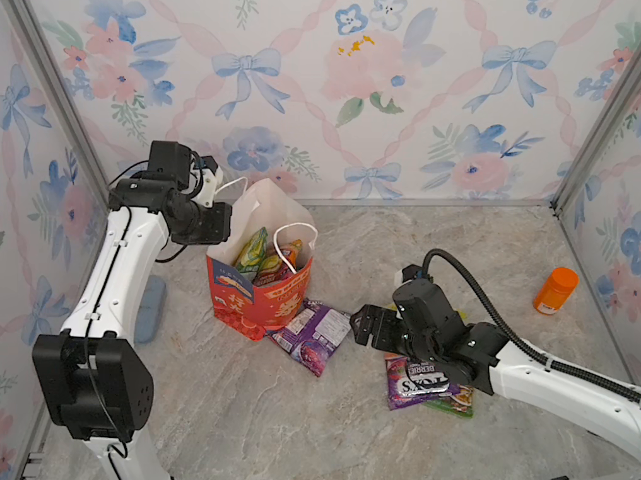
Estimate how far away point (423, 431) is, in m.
0.867
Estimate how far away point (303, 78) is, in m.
1.009
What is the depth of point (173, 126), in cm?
109.2
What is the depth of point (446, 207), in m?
1.225
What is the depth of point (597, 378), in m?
0.506
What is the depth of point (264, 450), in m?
0.843
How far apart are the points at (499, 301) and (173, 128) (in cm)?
83.7
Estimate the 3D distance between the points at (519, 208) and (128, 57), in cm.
99.6
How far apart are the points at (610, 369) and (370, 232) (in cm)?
58.2
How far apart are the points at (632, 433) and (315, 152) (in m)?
0.864
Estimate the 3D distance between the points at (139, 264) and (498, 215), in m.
0.966
